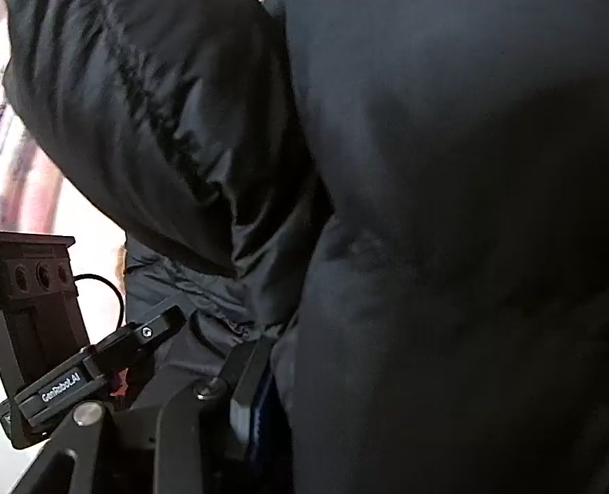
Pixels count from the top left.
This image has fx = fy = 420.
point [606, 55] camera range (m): 0.048
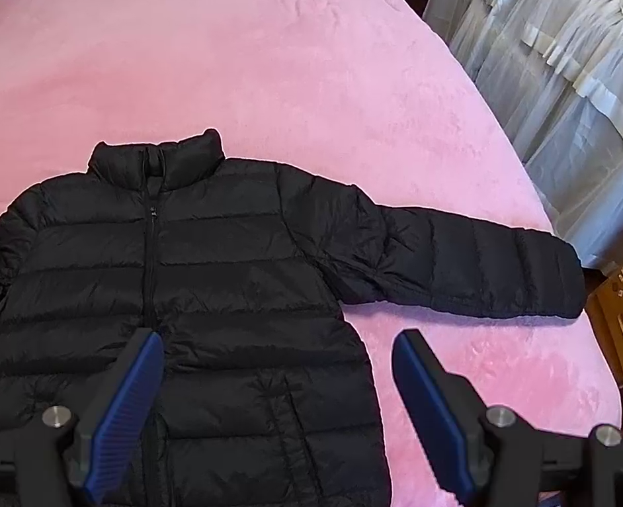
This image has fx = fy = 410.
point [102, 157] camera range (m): 0.546
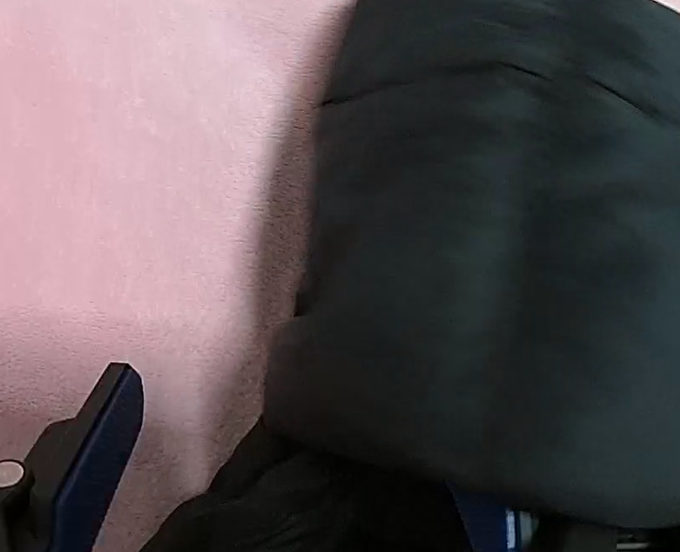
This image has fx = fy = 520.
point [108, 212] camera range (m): 0.160
